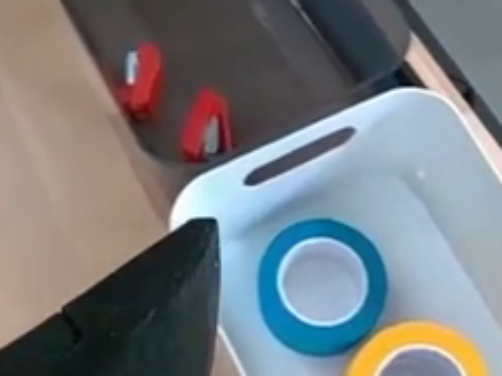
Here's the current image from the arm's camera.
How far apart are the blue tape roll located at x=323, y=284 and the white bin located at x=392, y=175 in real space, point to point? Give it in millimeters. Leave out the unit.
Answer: 72
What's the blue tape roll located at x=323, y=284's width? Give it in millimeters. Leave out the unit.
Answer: 60
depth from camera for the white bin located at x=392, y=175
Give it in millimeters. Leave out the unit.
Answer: 380
